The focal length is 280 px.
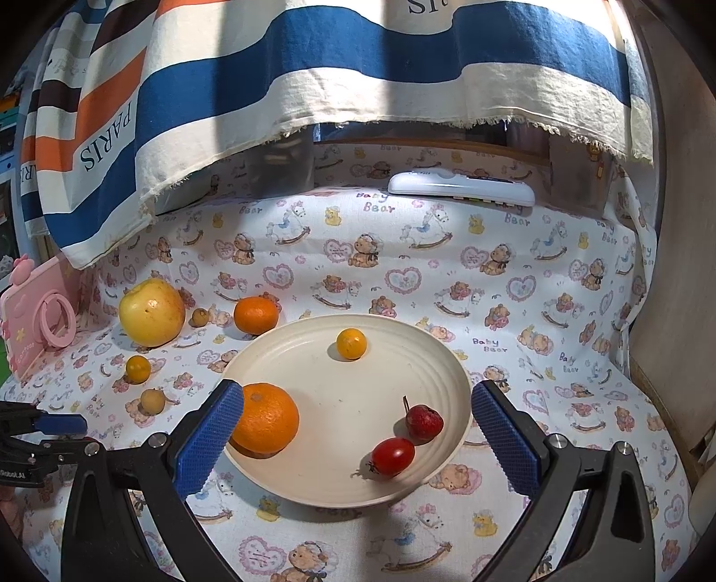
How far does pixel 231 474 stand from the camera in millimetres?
146

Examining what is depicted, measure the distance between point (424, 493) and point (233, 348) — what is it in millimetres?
236

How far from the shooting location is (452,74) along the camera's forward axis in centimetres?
19.1

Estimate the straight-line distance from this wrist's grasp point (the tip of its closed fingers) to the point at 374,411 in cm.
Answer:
8.3

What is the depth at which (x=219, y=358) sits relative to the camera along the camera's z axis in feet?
0.851

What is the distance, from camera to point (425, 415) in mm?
165

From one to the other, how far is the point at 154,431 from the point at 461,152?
1.525 ft

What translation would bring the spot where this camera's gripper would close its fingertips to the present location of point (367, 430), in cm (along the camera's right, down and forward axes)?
(0.6, 5.5, 5.1)

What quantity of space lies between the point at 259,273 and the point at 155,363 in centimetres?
16.5

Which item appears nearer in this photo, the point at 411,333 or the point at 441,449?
the point at 441,449

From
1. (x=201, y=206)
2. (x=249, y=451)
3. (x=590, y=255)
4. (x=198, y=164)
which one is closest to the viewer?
(x=249, y=451)

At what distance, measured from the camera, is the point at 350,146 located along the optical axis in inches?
13.16

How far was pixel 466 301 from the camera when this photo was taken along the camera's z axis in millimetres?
277

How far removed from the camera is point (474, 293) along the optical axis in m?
0.271

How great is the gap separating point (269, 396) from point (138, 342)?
0.736 ft

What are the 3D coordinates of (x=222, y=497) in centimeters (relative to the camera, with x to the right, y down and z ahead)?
(-8.8, 12.7, 12.9)

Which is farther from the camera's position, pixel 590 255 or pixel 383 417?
pixel 590 255

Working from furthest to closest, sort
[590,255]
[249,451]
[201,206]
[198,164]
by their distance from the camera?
[201,206] → [590,255] → [198,164] → [249,451]

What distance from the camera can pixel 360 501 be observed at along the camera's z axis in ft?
0.395

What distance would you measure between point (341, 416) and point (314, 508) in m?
0.076

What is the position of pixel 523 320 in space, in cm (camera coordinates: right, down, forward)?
(19.0, 2.1, 27.5)

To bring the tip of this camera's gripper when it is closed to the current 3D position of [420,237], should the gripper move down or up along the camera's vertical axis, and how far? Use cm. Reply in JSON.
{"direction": "up", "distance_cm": 9.5}

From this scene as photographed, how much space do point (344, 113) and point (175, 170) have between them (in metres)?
0.142

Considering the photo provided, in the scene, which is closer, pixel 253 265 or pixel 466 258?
pixel 466 258

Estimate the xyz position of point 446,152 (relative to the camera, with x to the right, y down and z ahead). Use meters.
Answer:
(0.118, -0.200, 0.316)

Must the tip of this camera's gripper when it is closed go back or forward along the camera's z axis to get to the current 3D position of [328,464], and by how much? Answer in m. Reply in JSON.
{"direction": "forward", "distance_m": 0.028}

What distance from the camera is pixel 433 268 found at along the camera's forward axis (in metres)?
0.260
